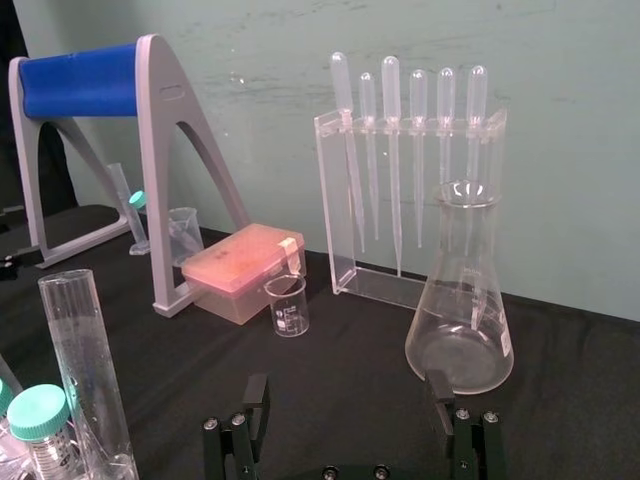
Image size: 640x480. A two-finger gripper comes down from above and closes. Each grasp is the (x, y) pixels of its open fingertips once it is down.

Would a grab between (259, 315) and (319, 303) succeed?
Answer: Yes

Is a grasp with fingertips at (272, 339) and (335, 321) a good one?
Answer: No

